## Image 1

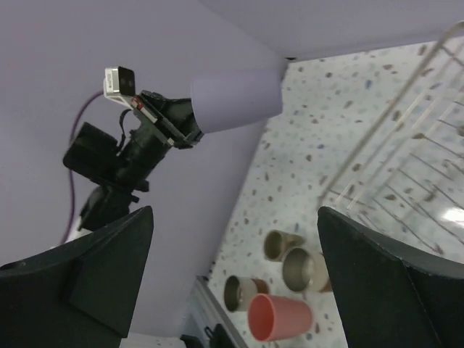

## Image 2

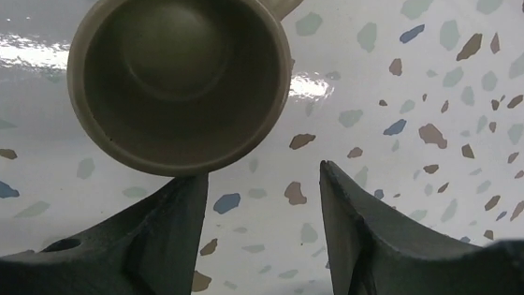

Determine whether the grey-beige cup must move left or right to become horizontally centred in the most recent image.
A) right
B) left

A

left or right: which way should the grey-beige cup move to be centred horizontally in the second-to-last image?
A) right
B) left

B

